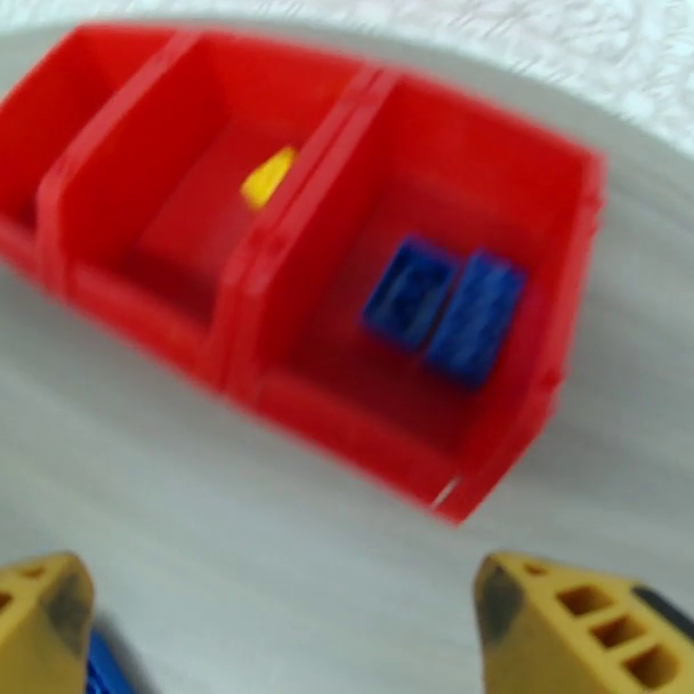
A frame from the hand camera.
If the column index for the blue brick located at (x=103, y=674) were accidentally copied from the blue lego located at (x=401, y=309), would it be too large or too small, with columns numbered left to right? too large
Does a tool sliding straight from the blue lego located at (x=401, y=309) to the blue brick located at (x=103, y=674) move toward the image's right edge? no
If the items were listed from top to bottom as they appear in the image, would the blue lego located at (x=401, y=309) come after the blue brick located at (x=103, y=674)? no
